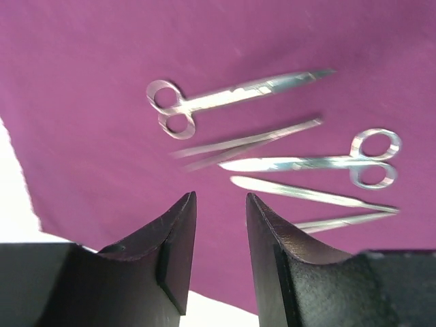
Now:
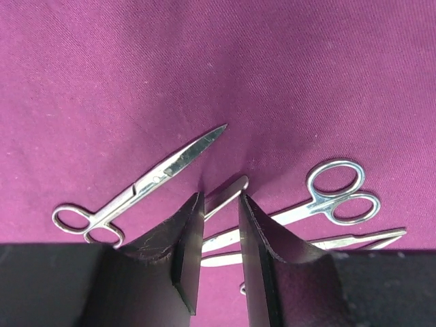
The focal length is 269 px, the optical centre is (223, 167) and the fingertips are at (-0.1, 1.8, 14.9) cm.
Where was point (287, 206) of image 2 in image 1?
[330, 154]
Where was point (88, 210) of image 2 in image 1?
[183, 93]
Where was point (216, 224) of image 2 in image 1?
[273, 148]
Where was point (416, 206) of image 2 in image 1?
[414, 192]
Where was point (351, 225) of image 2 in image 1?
[365, 190]
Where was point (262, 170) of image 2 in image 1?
[333, 116]
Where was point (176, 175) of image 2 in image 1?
[273, 95]
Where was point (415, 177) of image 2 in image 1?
[427, 166]
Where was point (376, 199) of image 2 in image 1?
[394, 173]
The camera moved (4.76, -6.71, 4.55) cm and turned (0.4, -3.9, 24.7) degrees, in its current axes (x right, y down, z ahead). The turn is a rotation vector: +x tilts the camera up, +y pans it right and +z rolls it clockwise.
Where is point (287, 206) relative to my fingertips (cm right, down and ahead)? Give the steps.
Same point in image 1: (330, 154)
Lens distortion: small
Corrected for the turn = (330, 154) rotated by (-0.4, 3.9, -24.7) degrees = (336, 107)
Parallax in y = 107 - 206 = -99 px
Pixels from centre = 107 - 167 = -60 px
Depth = (focal length * move down - pixels from centre * move ahead) / parallax = (269 * (-6.71) - (-60) * 4.55) / (-99) = (-1804.99 - (-273)) / (-99) = -1531.99 / (-99) = 15.5 cm
Right of the camera = (x - centre x) * depth / focal length = (287 - 223) * 15.5 / 269 = 3.7 cm
Down from the camera = (y - centre y) * depth / focal length = (206 - 167) * 15.5 / 269 = 2.2 cm
From the fingertips = (right, down, depth) - fingertips = (3.7, 2.2, 15.5) - (-0.1, 1.8, 14.9) = (3.8, 0.4, 0.6) cm
Between the fingers? maybe
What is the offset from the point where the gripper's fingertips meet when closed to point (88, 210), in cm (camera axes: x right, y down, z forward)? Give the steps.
Same point in image 1: (183, 93)
Lens distortion: small
Corrected for the turn = (183, 93) rotated by (-0.4, 3.9, -24.7) degrees = (175, 115)
Parallax in y = 115 - 210 = -95 px
Pixels from centre = 115 - 167 = -52 px
Depth = (focal length * move down - pixels from centre * move ahead) / parallax = (269 * (-6.71) - (-52) * 4.55) / (-95) = (-1804.99 - (-236.6)) / (-95) = -1568.39 / (-95) = 16.5 cm
Right of the camera = (x - centre x) * depth / focal length = (88 - 223) * 16.5 / 269 = -8.3 cm
Down from the camera = (y - centre y) * depth / focal length = (210 - 167) * 16.5 / 269 = 2.6 cm
From the fingertips = (right, down, depth) - fingertips = (-8.3, 2.6, 16.5) - (-0.1, 1.8, 14.9) = (-8.2, 0.8, 1.6) cm
Between the fingers? no
